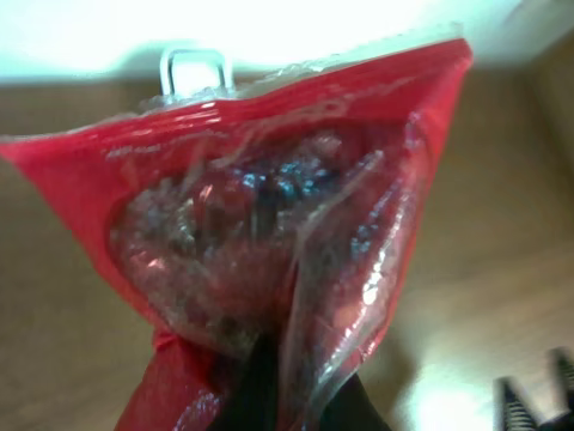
lens-to-point column 242, row 159 distance: 12.3 cm.
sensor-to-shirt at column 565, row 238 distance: Not found.
pixel of the red snack bag: column 254, row 205
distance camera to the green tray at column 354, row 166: Not found.
nearer item, point column 373, row 24 vs point column 325, row 128: Point column 325, row 128.
